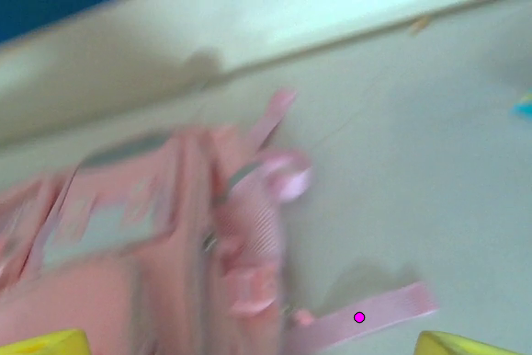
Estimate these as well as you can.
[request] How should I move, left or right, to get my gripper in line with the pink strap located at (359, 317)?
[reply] Right.
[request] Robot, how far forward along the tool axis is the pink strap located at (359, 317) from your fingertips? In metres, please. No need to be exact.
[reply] 0.16 metres.
